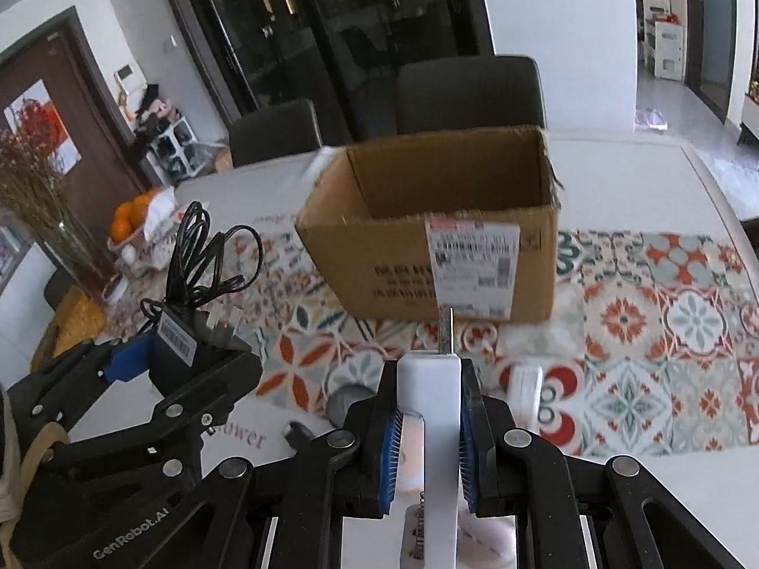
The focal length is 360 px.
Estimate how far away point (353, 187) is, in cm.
42.9
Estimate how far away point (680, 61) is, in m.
2.269
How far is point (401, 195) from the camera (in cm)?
43.9
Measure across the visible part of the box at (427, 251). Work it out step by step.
Actual size ~ 20.5 cm
Edge pixels: (427, 134), (427, 320)
Size in the image = 320 - 134 = 186 px
